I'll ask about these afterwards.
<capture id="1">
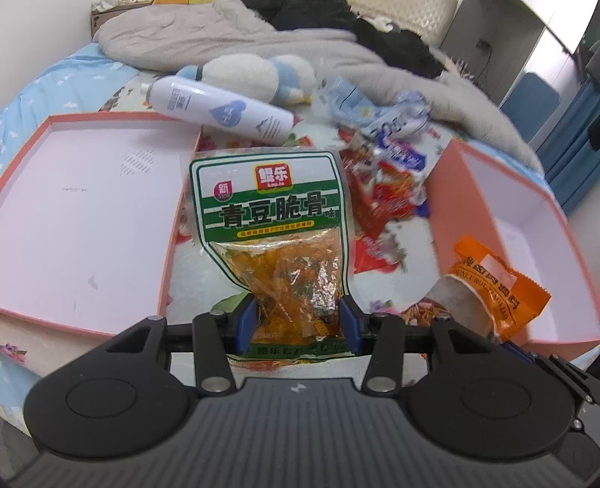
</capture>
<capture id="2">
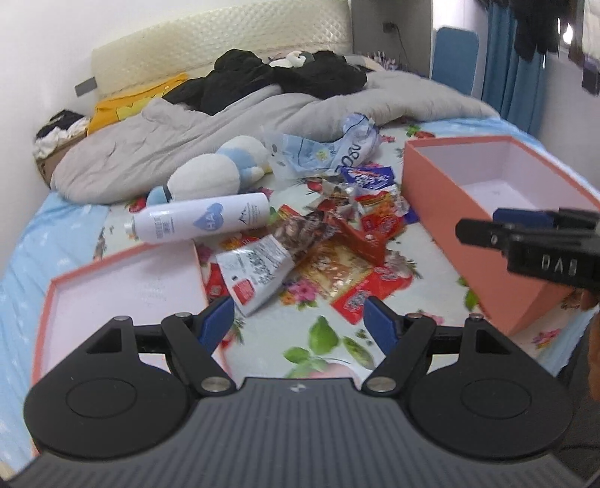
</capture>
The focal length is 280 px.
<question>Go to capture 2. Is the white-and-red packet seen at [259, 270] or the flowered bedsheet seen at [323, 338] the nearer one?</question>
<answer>The flowered bedsheet</answer>
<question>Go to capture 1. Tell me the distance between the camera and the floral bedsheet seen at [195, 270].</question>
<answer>27.6 centimetres</answer>
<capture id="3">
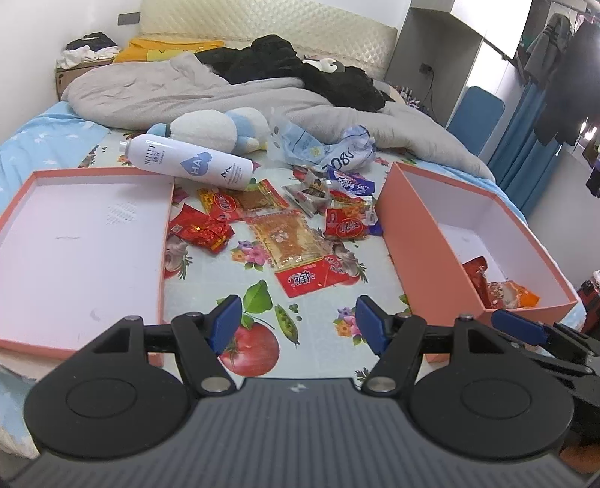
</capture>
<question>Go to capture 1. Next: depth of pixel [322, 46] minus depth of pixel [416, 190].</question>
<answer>13.6 centimetres</answer>
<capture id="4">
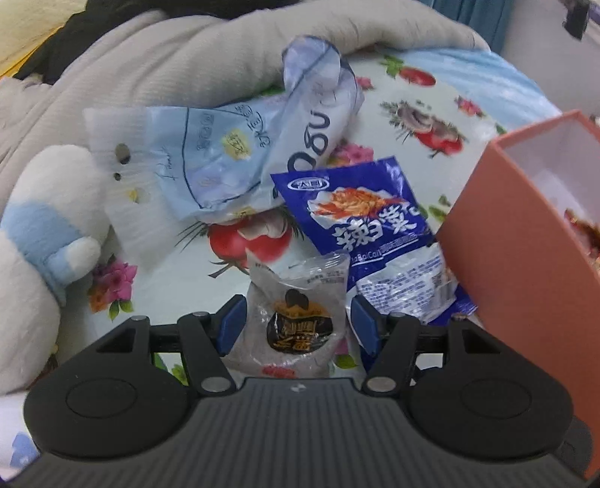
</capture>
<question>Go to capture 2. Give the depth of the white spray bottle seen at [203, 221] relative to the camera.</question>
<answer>39.8 centimetres</answer>
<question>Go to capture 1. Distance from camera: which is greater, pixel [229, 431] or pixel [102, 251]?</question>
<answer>Pixel [102, 251]</answer>
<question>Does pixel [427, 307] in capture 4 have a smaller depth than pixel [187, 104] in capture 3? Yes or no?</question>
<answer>Yes</answer>
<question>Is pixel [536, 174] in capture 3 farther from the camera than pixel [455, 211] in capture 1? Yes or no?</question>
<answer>Yes</answer>
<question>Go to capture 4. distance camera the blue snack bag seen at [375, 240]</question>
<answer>18.2 centimetres</answer>
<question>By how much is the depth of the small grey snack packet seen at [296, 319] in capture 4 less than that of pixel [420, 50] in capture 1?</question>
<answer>56.8 centimetres</answer>
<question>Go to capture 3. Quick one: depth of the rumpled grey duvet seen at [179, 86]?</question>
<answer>74.1 centimetres</answer>
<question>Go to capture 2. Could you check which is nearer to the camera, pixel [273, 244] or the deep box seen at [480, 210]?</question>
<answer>The deep box seen at [480, 210]</answer>
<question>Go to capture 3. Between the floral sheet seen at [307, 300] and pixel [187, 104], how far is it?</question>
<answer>54.5 centimetres</answer>
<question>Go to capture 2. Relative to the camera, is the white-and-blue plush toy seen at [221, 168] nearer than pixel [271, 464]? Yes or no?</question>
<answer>No</answer>
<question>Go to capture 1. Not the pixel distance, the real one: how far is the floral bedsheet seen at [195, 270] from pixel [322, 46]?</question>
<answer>57.4 centimetres</answer>
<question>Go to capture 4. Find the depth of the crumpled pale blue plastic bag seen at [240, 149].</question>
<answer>24.2 centimetres</answer>
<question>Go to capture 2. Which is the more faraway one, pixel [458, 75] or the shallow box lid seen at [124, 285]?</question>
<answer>Pixel [458, 75]</answer>
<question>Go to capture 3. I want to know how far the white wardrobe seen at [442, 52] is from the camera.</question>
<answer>164.2 centimetres</answer>
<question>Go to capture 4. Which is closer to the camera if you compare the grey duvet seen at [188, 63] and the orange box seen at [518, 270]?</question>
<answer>The orange box</answer>
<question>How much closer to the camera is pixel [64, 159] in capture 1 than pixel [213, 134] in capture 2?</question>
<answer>30.4 centimetres</answer>
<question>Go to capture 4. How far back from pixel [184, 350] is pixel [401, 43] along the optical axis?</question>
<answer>34.6 centimetres</answer>
